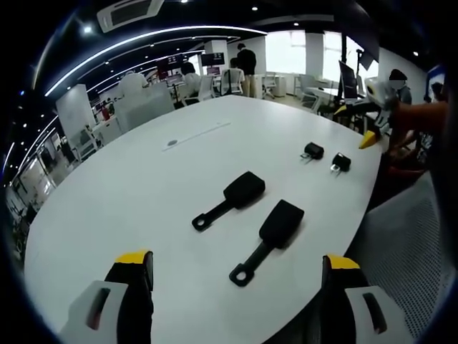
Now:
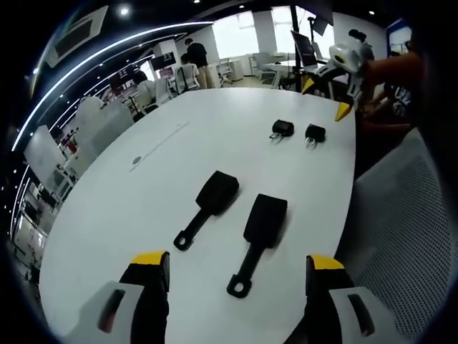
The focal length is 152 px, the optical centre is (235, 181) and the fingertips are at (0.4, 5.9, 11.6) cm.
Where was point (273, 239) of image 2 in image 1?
[283, 241]
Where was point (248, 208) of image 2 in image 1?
[268, 210]
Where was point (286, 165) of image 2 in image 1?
[310, 183]
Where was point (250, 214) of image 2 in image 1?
[269, 215]
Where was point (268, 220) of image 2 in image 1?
[283, 224]
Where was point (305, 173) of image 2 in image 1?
[325, 194]
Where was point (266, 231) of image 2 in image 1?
[280, 233]
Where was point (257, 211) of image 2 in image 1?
[276, 213]
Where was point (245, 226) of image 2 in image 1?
[262, 224]
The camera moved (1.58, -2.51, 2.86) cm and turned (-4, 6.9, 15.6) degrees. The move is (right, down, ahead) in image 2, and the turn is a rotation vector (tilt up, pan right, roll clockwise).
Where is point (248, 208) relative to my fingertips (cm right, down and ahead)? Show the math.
Same point in image 1: (268, 210)
Lens distortion: small
Corrected for the turn = (268, 210) rotated by (4, -6.9, -15.6) degrees = (254, 192)
Disparity in y = 192 - 208 = -16 px
Pixels from centre = 192 - 181 = 11 px
Depth = (focal length × move down - pixels from centre × move ahead) / disparity = (152 × (-2.51) - 11 × 2.86) / (-16) = (-381.52 - 31.46) / (-16) = -412.98 / (-16) = 25.8 cm
Right of the camera = (x - centre x) × depth / focal length = (248 - 235) × 25.8 / 152 = 2.2 cm
Down from the camera = (y - centre y) × depth / focal length = (208 - 181) × 25.8 / 152 = 4.6 cm
From the fingertips = (right, down, depth) - fingertips = (2.2, 4.6, 25.8) - (0.4, 5.9, 11.6) = (1.8, -1.3, 14.2) cm
Between the fingers? no
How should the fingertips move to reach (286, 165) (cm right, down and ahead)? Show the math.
Same point in image 1: (310, 183)
Lens distortion: small
Corrected for the turn = (310, 183) rotated by (4, -6.9, -15.6) degrees = (285, 156)
Disparity in y = 156 - 165 = -9 px, too small to triangulate
Depth ≈ 30.1 cm
Right of the camera ≈ 10.6 cm
Down from the camera ≈ -3.4 cm
From the fingertips = (right, down, depth) - fingertips = (10.6, -3.4, 30.1) - (0.4, 5.9, 11.6) = (10.2, -9.3, 18.5) cm
Between the fingers? no
